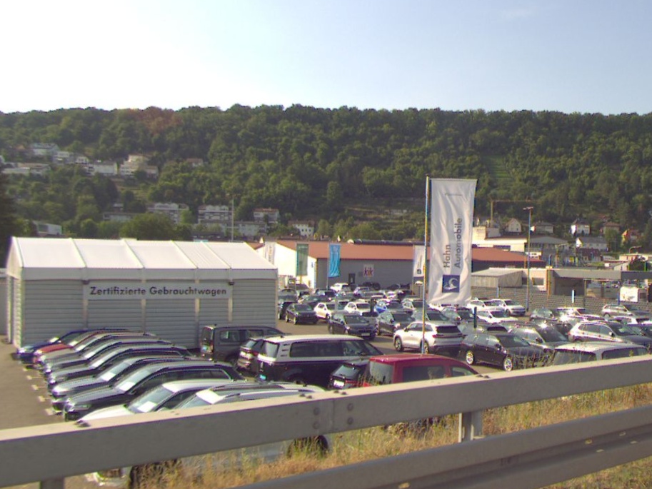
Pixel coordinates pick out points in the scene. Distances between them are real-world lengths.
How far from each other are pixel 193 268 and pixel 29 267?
276 inches

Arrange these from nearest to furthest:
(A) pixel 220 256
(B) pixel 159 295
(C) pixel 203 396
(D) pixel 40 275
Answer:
(C) pixel 203 396
(D) pixel 40 275
(B) pixel 159 295
(A) pixel 220 256

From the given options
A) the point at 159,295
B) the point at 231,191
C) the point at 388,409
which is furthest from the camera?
the point at 231,191

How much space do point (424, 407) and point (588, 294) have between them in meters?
61.0

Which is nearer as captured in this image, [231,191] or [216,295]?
[216,295]

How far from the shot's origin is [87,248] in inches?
1449

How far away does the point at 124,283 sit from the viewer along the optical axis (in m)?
34.5

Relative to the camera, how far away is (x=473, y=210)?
22.8 meters

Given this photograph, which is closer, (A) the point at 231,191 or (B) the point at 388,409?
(B) the point at 388,409

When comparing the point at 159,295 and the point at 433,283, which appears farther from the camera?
the point at 159,295

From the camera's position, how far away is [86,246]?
3722cm

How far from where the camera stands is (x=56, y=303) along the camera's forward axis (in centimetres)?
3329

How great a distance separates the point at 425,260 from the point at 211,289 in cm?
1586

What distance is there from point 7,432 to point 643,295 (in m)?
61.5

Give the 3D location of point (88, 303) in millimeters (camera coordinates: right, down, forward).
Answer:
(-10558, 2588, 33866)

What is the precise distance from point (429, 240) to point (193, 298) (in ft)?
52.8

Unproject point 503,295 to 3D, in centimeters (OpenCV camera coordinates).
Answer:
(1995, 543, 7726)

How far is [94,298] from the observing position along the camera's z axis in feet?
111

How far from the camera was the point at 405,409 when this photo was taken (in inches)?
679

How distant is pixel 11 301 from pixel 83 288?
7965mm

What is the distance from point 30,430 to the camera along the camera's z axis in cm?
1857

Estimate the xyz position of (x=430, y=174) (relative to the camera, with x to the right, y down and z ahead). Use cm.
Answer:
(350, -223, 2326)

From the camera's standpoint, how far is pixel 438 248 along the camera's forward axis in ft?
76.1
